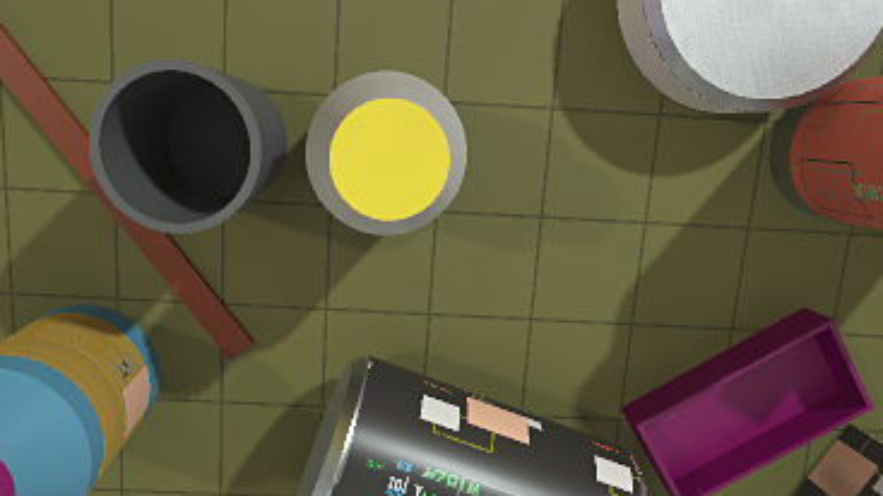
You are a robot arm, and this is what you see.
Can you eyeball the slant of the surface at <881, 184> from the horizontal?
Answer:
about 90°
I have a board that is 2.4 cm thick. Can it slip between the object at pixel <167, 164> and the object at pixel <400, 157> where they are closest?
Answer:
no
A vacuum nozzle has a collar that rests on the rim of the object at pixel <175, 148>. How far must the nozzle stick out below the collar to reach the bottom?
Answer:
about 7.4 cm
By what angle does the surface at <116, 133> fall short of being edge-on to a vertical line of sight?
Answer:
about 0°
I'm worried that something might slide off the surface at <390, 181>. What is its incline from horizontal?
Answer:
about 0°
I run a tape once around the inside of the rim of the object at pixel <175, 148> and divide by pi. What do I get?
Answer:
about 4.1 cm
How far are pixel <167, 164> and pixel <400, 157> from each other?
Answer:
about 11.8 cm
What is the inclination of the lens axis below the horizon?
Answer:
about 79°
